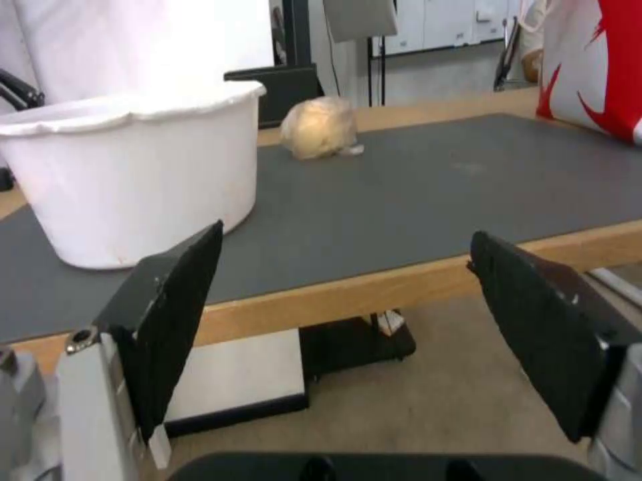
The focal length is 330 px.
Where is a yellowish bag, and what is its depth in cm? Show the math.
Position in the image: (319, 127)
Opposite edges: (280, 130), (357, 124)
Apparent span = sqrt((357 - 280)^2 + (130 - 124)^2) = 77 px
Real span ≈ 11.8 cm
Depth = focal length * real span / apparent span = 330 * 11.8 / 77 = 50.6 cm
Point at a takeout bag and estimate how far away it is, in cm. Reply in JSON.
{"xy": [591, 67], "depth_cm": 43.3}
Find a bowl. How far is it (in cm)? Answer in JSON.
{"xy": [137, 176], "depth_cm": 24.3}
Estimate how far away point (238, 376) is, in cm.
110.7
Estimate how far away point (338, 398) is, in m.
1.193
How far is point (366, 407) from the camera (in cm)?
115.6
